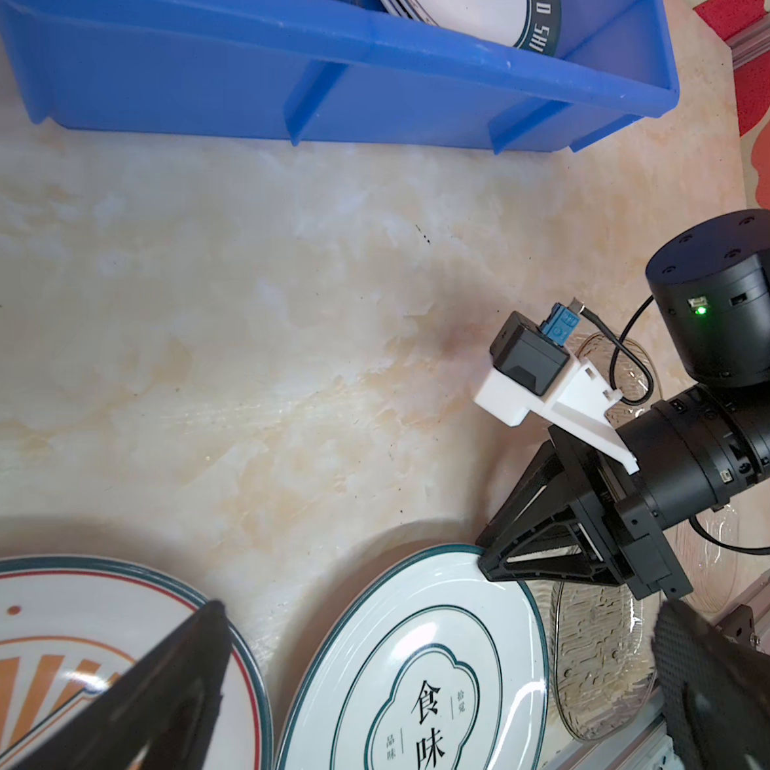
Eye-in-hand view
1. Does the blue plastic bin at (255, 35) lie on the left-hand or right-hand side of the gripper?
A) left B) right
A) left
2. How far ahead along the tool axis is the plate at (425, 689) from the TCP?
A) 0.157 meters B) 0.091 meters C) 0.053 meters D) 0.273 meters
B) 0.091 meters
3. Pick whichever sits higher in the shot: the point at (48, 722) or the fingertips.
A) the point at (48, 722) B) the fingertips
B) the fingertips
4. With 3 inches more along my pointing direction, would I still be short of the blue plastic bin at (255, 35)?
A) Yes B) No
A) Yes
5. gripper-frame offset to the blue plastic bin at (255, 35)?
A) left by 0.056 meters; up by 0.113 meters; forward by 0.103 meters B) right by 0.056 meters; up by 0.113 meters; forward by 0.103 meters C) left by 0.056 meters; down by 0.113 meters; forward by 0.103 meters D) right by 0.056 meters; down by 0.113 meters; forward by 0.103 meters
A) left by 0.056 meters; up by 0.113 meters; forward by 0.103 meters
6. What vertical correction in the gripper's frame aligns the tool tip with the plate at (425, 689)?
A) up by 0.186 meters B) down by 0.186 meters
B) down by 0.186 meters
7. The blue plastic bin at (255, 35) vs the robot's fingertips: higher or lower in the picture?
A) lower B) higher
B) higher
